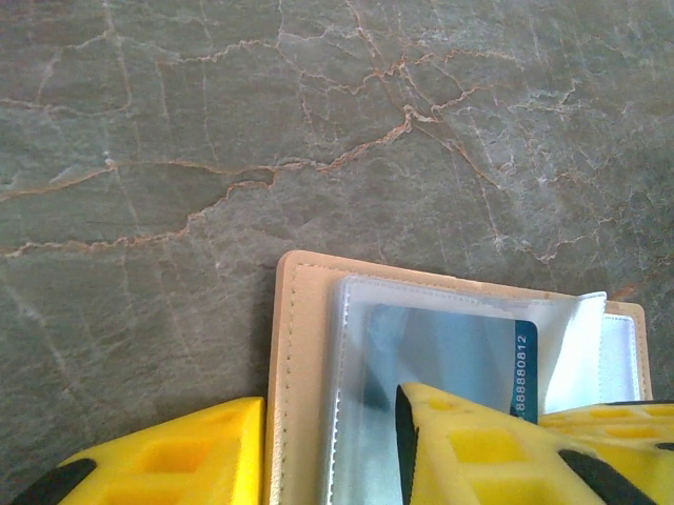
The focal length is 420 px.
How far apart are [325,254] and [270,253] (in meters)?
0.016

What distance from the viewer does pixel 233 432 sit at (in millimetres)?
70

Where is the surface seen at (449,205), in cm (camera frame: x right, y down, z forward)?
(3.8, -1.6, 13.5)

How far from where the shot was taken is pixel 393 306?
10.5 centimetres

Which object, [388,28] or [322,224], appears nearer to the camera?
[322,224]

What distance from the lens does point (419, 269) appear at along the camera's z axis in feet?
0.409

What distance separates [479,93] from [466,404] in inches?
4.68

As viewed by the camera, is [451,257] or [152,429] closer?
[152,429]

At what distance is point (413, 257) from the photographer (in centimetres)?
12.4

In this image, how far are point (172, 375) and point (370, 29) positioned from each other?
116 millimetres

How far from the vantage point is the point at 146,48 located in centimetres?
9.6

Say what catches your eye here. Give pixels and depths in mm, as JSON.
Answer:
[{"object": "tan card holder", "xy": [305, 316], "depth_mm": 101}, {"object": "blue credit card", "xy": [463, 347], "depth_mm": 109}]

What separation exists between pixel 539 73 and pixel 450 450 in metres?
0.169

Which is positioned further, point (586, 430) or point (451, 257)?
point (451, 257)

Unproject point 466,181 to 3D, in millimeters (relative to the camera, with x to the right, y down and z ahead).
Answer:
(46, -25, 141)

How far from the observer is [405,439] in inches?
3.16

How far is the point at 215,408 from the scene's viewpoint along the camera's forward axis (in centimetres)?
8.1

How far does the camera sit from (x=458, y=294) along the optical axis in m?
0.115
